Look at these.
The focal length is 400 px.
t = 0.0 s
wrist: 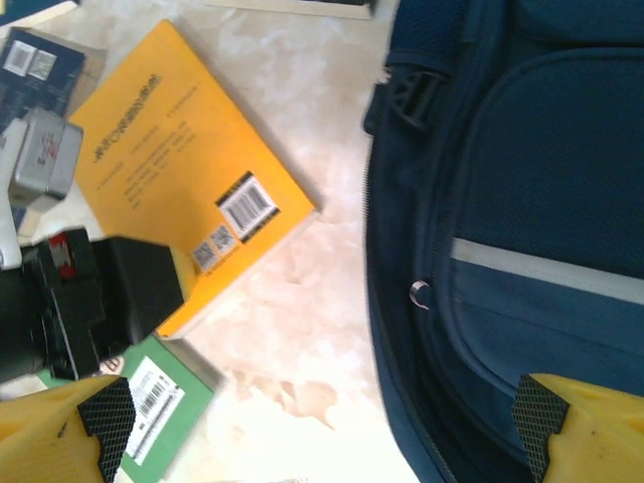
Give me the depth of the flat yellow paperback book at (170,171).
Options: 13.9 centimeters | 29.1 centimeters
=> 29.1 centimeters
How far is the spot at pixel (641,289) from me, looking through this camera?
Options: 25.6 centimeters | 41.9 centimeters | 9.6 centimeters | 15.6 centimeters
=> 15.6 centimeters
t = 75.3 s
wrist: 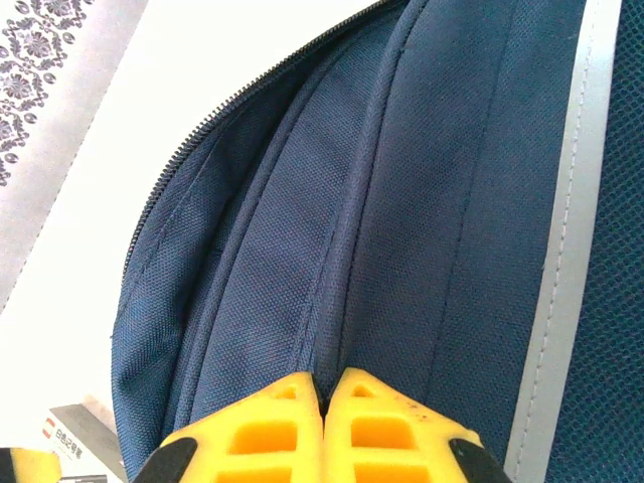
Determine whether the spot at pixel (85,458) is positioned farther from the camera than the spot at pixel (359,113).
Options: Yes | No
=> Yes
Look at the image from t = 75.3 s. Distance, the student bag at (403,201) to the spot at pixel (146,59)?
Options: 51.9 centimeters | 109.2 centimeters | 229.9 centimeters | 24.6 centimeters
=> 51.9 centimeters
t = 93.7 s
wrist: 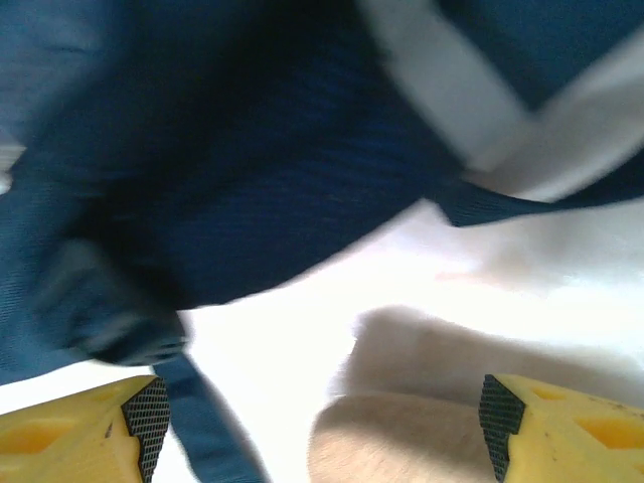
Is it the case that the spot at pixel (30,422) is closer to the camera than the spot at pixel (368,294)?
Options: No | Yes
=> Yes
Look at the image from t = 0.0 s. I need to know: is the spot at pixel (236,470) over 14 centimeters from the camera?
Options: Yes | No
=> Yes
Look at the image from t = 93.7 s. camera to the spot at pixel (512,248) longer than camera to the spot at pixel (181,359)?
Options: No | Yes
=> No
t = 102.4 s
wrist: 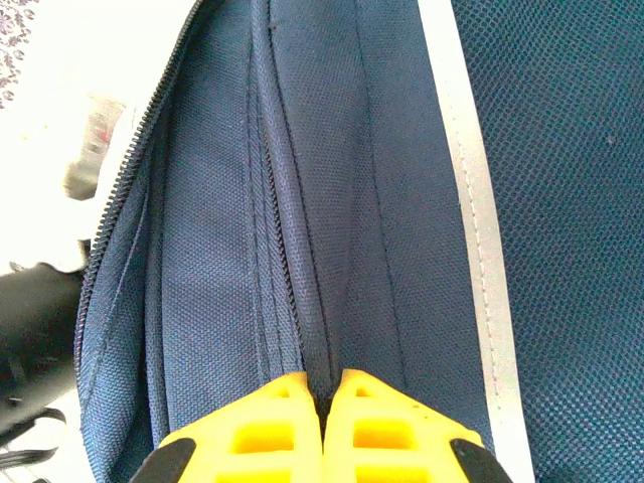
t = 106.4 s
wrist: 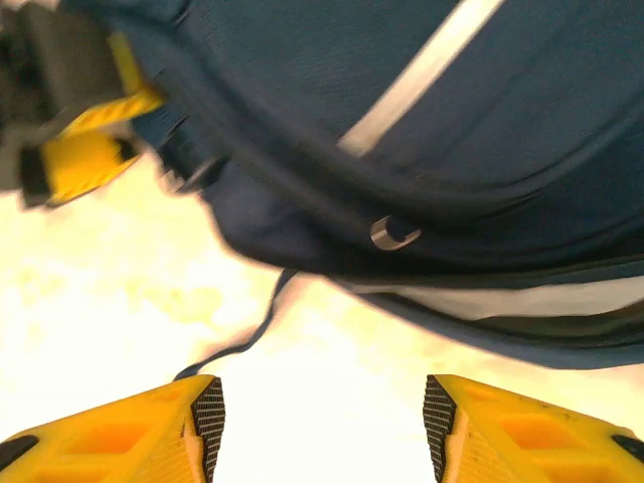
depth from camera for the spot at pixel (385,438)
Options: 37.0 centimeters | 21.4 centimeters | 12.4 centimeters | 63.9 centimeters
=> 21.4 centimeters
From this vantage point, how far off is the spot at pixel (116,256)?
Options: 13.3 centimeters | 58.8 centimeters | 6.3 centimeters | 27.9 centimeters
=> 27.9 centimeters
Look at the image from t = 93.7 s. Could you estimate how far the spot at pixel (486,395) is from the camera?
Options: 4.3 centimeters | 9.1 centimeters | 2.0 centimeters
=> 9.1 centimeters
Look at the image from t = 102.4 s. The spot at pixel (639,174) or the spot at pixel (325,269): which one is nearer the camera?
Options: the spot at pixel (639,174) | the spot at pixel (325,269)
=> the spot at pixel (325,269)
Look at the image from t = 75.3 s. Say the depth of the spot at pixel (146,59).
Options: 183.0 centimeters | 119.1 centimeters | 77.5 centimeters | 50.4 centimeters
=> 50.4 centimeters
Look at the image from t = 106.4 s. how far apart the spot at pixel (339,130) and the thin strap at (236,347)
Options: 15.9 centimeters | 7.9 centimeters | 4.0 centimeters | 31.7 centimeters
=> 15.9 centimeters
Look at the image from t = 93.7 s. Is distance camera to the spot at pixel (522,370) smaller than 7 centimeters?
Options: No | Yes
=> No
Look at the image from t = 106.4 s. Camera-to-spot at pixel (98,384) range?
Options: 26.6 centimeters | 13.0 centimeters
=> 26.6 centimeters
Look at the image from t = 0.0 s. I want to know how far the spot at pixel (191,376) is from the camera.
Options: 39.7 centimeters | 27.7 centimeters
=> 27.7 centimeters
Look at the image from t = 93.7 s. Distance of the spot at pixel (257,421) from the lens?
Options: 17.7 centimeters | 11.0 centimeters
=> 17.7 centimeters
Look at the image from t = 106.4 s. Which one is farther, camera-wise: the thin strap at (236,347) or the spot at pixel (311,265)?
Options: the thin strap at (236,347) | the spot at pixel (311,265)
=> the thin strap at (236,347)
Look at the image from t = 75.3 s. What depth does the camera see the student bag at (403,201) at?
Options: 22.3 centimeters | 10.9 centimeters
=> 10.9 centimeters
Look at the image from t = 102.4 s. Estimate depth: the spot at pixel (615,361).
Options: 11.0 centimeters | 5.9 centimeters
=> 11.0 centimeters
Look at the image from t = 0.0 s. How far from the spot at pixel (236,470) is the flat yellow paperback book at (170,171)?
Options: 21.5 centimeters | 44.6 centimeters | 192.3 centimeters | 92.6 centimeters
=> 21.5 centimeters
